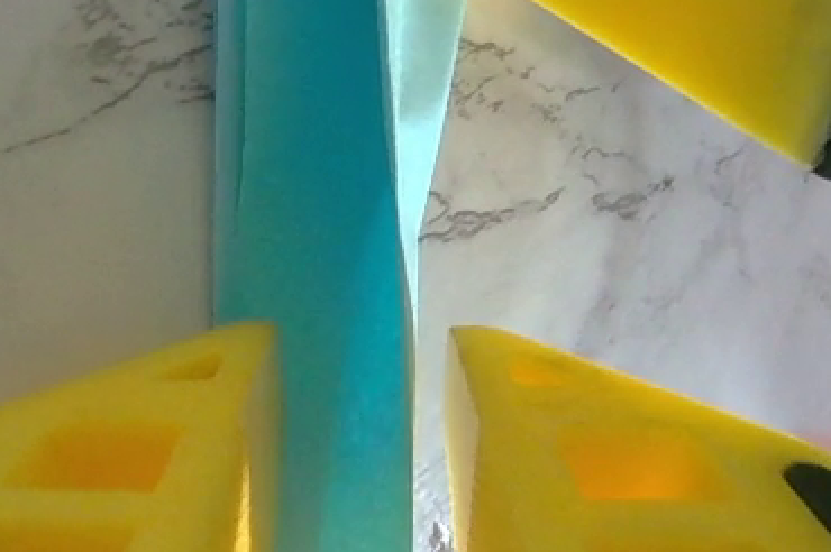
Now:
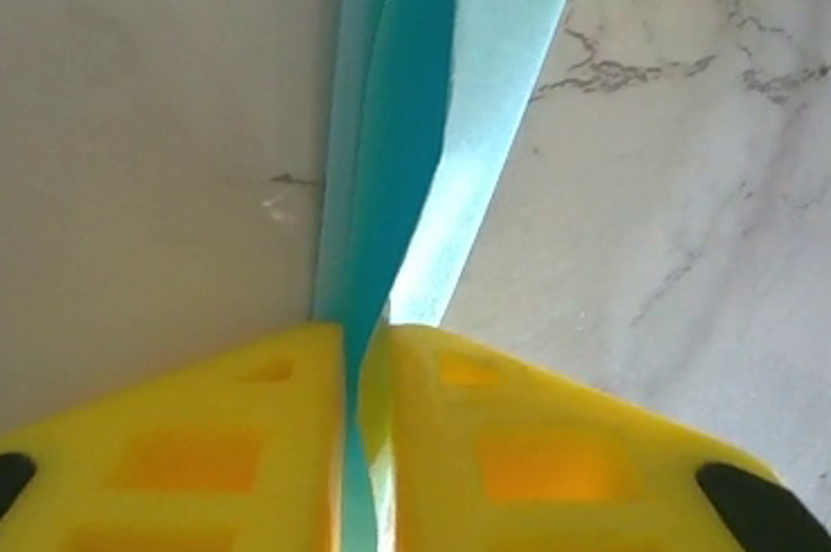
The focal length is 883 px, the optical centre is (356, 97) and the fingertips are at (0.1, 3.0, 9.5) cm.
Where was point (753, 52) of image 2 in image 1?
[599, 178]
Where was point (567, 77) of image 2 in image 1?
[427, 231]
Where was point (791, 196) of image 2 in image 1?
[652, 298]
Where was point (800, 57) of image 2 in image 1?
[644, 174]
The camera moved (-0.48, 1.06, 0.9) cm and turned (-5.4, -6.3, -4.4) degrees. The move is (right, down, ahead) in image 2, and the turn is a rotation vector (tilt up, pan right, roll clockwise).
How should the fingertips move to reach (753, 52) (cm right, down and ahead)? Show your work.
In image 1: (599, 178)
Lens distortion: small
Corrected for the turn = (599, 178) rotated by (5.4, 6.3, 4.4) degrees = (701, 119)
Parallax in y = 119 − 52 = 67 px
Pixels from centre = 119 − 97 = 22 px
Depth = (focal length × move down − pixels from centre × move ahead) ÷ parallax = (883 × 1.06 − 22 × 0.9) ÷ 67 = (935.98 − 19.8) ÷ 67 = 916.18 ÷ 67 = 13.7 cm
Right of the camera = (x − centre x) × depth ÷ focal length = (753 − 356) × 13.7 ÷ 883 = 6.2 cm
Down from the camera = (y − centre y) × depth ÷ focal length = (52 − 97) × 13.7 ÷ 883 = -0.7 cm
From the fingertips = (right, down, depth) − fingertips = (6.2, -0.7, 13.7) − (0.1, 3.0, 9.5) = (6.1, -3.7, 4.2) cm
Would closing now pinch that exact spot? no
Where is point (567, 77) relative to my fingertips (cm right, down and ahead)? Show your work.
In image 1: (427, 231)
Lens distortion: small
Corrected for the turn = (427, 231) rotated by (5.4, 6.3, 4.4) degrees = (517, 157)
Parallax in y = 157 − 77 = 80 px
Pixels from centre = 157 − 97 = 60 px
Depth = (focal length × move down − pixels from centre × move ahead) ÷ parallax = (883 × 1.06 − 60 × 0.9) ÷ 80 = (935.98 − 54) ÷ 80 = 881.98 ÷ 80 = 11.0 cm
Right of the camera = (x − centre x) × depth ÷ focal length = (567 − 356) × 11.0 ÷ 883 = 2.6 cm
Down from the camera = (y − centre y) × depth ÷ focal length = (77 − 97) × 11.0 ÷ 883 = -0.2 cm
From the fingertips = (right, down, depth) − fingertips = (2.6, -0.2, 11.0) − (0.1, 3.0, 9.5) = (2.5, -3.2, 1.5) cm
Would closing now pinch that exact spot? no
